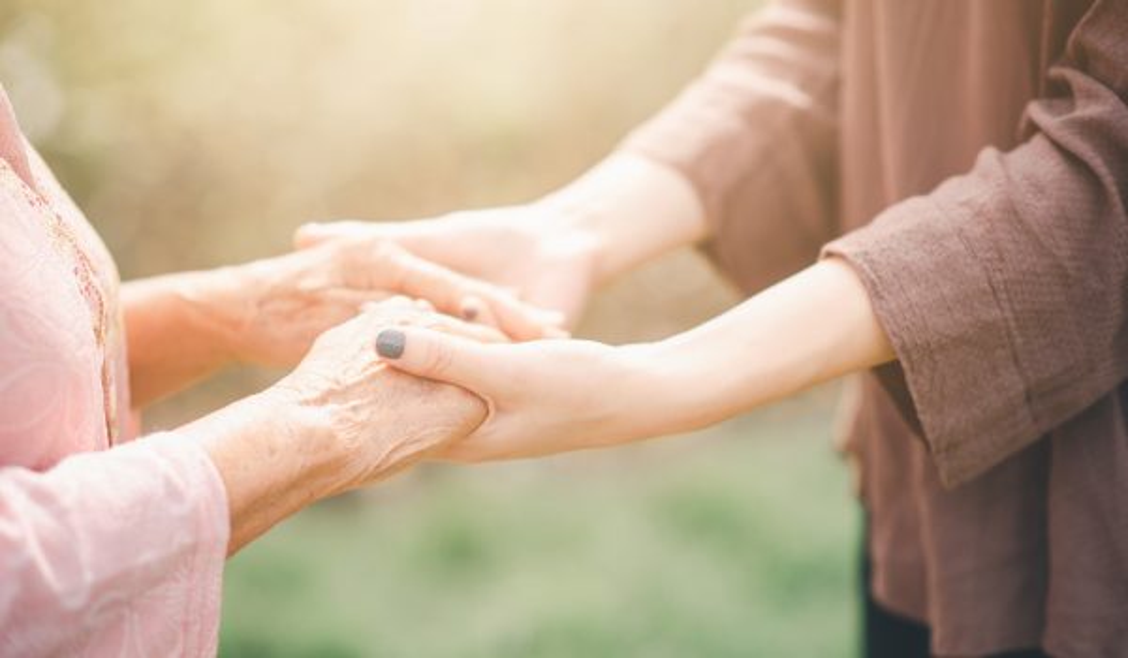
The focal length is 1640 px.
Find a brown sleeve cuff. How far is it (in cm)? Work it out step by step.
Position in the image: (942, 337)
Edges: (893, 209), (991, 465)
Span in the image = √((991 - 893)² + (465 - 209)²) = 274 px
Physical span ≈ 16.0 cm
Depth = focal length × physical span / span in the image = 1640 × 16.0 / 274 = 95.8 cm
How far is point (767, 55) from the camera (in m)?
1.209
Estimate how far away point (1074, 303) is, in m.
0.947
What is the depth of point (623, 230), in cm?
121.9
